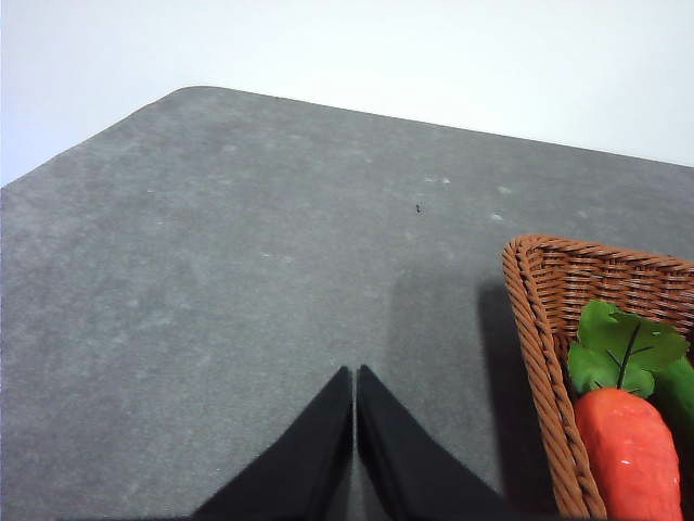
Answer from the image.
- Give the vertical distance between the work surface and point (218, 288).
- 0.0 centimeters
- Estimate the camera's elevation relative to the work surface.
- 21.6 centimeters
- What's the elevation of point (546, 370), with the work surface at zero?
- 6.7 centimeters
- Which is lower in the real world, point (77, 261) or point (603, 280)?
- point (77, 261)
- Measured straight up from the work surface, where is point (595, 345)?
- 6.0 centimeters
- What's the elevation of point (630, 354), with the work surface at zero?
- 6.3 centimeters
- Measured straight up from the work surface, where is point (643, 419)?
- 5.4 centimeters
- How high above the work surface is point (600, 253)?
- 6.5 centimeters
